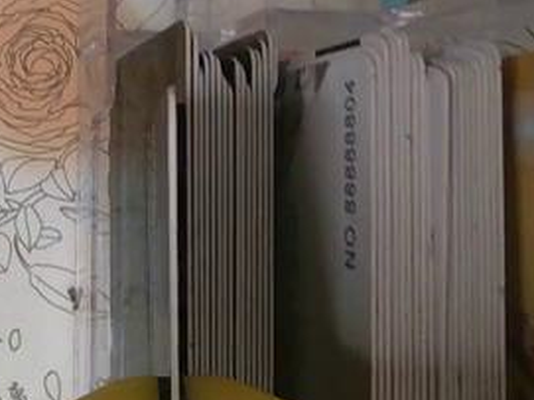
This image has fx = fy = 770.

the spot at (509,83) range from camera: 112 mm
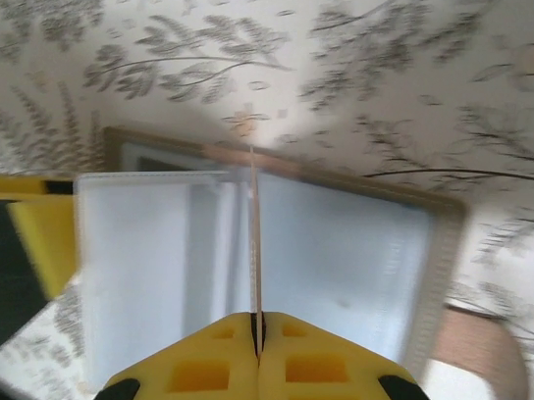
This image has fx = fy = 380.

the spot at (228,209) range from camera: 164 mm
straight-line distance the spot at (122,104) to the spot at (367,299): 140 mm
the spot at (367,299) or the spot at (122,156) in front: the spot at (367,299)
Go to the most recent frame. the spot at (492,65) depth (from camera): 112 mm
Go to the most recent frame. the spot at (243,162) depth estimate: 158 mm
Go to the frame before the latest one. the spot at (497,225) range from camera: 103 mm
